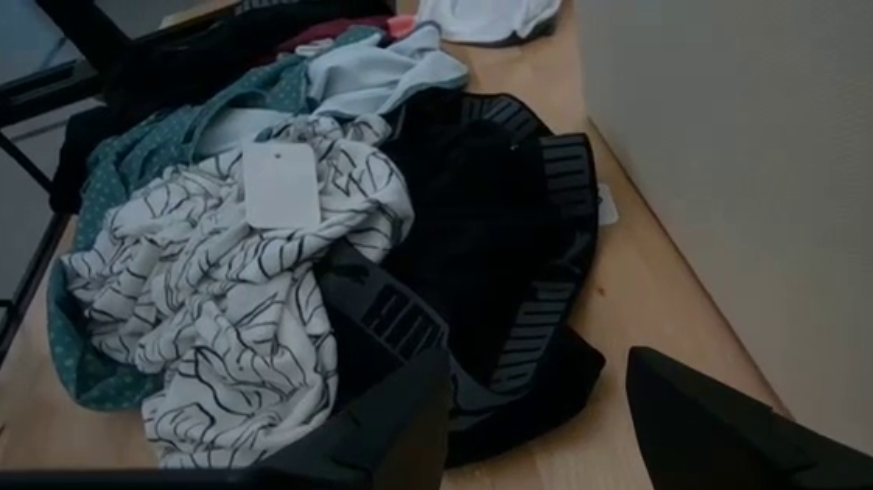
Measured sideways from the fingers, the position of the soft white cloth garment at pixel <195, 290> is 16 cm left.
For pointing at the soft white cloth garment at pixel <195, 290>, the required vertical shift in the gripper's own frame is down.
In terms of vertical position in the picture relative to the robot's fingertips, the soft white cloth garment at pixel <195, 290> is further up.
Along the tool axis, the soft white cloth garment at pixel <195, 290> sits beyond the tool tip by 14 cm.
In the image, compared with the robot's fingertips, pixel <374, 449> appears lower.
